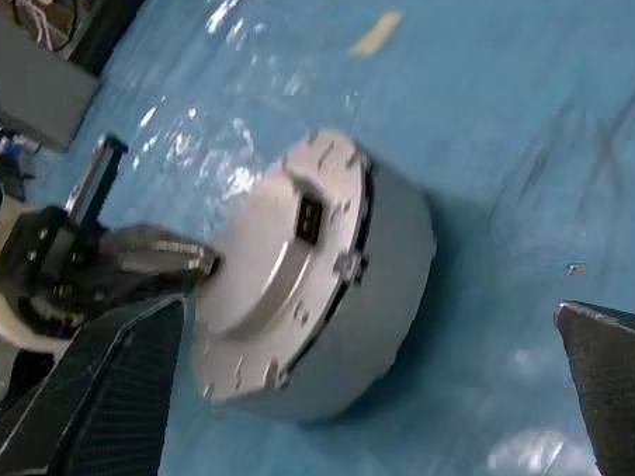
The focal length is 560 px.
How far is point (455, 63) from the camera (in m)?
0.217
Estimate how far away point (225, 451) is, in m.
0.220
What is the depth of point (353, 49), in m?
0.286
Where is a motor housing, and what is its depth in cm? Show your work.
Location: (378, 285)
Edge pixels: (254, 413), (371, 156)
Apparent size = √((371 − 254)² + (413 − 156)²) = 282 px
Real size ≈ 8.3 cm
Depth = focal length × real size / apparent size = 560 × 8.3 / 282 = 16.5 cm
